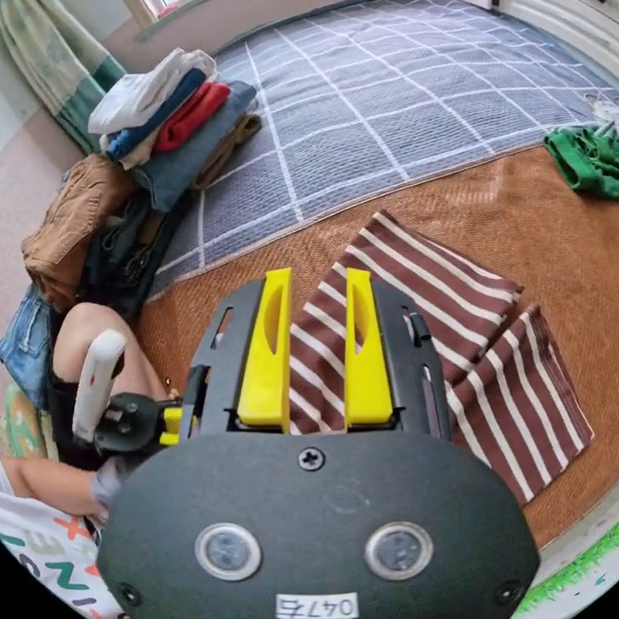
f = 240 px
The camera sees pixel (x=220, y=255) at a depth of 436 mm.
From the lens, pixel (x=192, y=264) is about 451 mm away.
Of pixel (x=450, y=236) and pixel (x=235, y=130), the shallower in depth is pixel (x=450, y=236).
The estimated depth of pixel (x=247, y=96) from the camera is 425 mm.
In the real scene, pixel (x=192, y=264) and pixel (x=235, y=130) are separated by 358 mm, point to point.
Relative to the camera, pixel (x=532, y=160) sits at a depth of 286 mm.
